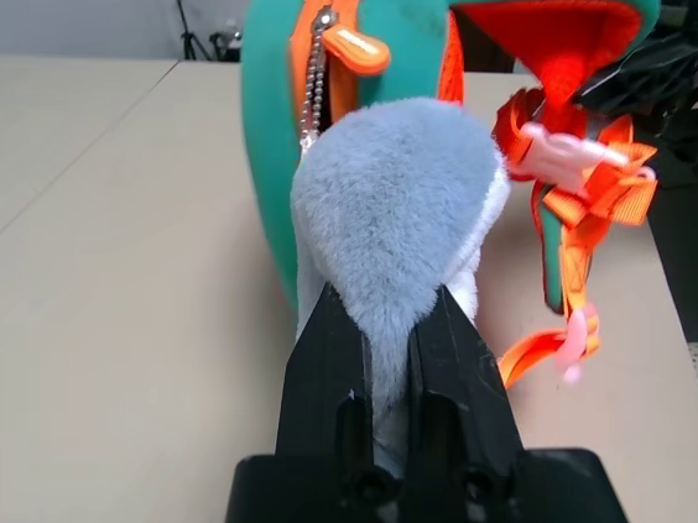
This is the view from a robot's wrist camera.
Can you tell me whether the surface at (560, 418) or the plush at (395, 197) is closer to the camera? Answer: the plush at (395, 197)
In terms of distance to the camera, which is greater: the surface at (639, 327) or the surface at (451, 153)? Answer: the surface at (639, 327)
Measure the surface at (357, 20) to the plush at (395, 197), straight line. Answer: 3.9 in
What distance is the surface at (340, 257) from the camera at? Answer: 4.0 in
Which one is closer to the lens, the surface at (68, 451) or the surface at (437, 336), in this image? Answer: the surface at (437, 336)
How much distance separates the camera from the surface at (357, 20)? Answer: 6.8 in
